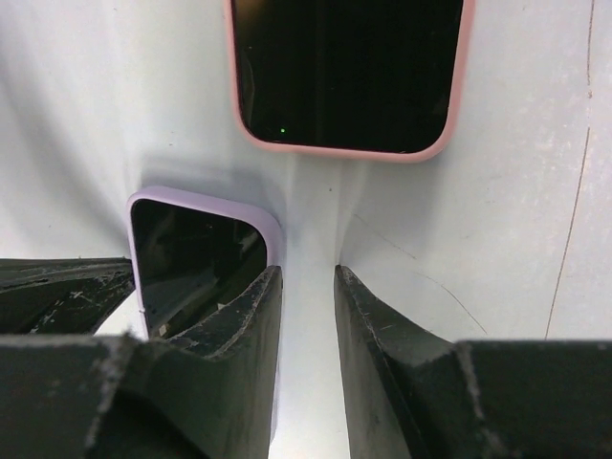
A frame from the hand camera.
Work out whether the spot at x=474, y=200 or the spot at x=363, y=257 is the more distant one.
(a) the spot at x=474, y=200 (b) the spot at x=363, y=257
b

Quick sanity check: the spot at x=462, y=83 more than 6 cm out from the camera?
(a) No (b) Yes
b

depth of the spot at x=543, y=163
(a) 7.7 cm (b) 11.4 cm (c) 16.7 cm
b

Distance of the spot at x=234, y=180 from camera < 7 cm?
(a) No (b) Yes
a

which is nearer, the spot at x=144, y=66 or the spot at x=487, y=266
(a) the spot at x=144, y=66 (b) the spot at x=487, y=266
b

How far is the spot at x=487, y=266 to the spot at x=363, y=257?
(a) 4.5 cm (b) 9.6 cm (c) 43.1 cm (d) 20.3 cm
a

